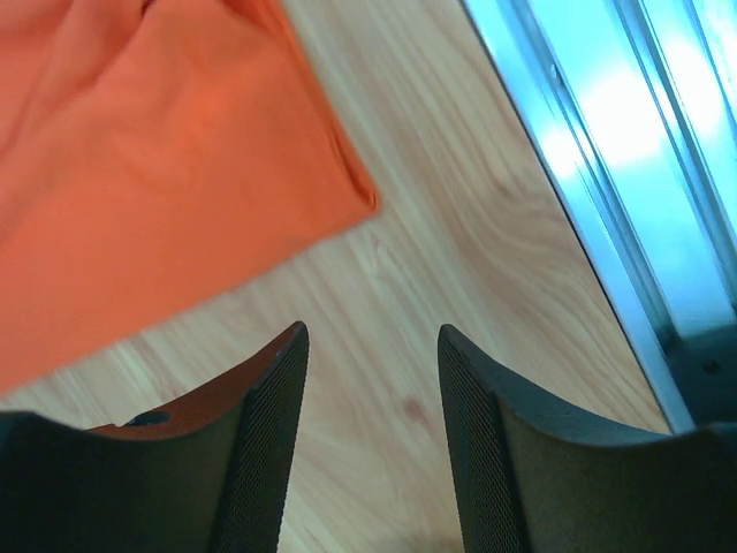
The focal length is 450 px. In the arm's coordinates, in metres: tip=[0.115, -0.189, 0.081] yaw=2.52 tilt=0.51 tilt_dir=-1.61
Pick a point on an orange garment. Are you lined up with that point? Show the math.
Orange garment: pixel (177, 156)
Spot straight below the gripper: (420, 260)
Offset right in the image ≈ -0.124 m
Offset up in the image ≈ 0.043 m
Image right, in the arm's axes = (cos(yaw), sin(yaw)) = (cos(2.52), sin(2.52)) = (-0.813, 0.582)
Image up, in the arm's axes = (-sin(yaw), cos(yaw)) = (-0.582, -0.813)
Move = offset right · image right + offset up · image up = -0.124 · (-0.813, 0.582) + 0.043 · (-0.582, -0.813) = (0.076, -0.107) m
Goal = tip + move = (0.115, -0.189) + (0.076, -0.107) = (0.191, -0.296) m
Distance to move = √(0.076² + (-0.107)²) = 0.131 m
Lined up (within 0.02 m)? 0.131 ≥ 0.02, so no
